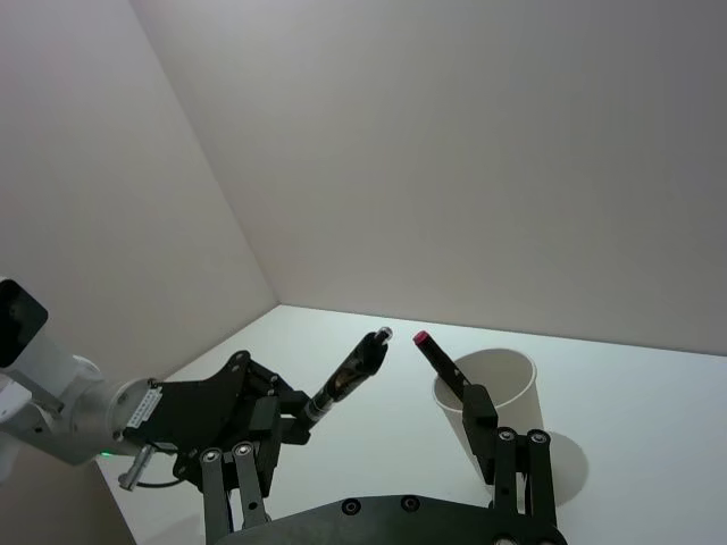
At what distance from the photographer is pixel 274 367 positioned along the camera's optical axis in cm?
79.0

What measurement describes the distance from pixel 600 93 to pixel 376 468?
43.6 centimetres

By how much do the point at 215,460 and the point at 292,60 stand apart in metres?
0.655

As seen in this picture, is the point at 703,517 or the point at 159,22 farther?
the point at 159,22

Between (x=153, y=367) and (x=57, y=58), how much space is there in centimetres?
61.8

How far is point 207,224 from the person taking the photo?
3.290 ft

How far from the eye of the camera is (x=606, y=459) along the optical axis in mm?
389

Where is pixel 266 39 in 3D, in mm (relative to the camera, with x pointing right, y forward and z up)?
(-145, 684, 360)

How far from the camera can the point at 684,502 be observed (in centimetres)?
33.6

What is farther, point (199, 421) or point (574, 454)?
point (574, 454)

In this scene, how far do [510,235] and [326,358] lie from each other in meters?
0.358

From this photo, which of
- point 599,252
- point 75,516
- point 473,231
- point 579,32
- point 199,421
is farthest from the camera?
point 75,516

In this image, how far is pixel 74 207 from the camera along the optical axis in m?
0.836

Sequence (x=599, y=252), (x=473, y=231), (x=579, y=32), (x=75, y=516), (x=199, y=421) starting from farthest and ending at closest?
1. (x=75, y=516)
2. (x=473, y=231)
3. (x=599, y=252)
4. (x=579, y=32)
5. (x=199, y=421)

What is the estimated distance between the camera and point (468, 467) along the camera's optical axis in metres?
0.440

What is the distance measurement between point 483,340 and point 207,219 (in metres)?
0.675

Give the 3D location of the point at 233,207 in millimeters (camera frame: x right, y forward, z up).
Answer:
(-298, 1046, 153)

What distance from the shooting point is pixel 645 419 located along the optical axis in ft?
1.341

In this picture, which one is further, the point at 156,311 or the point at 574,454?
the point at 156,311

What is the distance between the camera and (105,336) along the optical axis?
0.880 metres

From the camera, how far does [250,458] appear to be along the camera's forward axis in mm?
139

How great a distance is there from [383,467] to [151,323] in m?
0.656

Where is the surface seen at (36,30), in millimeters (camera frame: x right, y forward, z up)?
(-574, 787, 430)
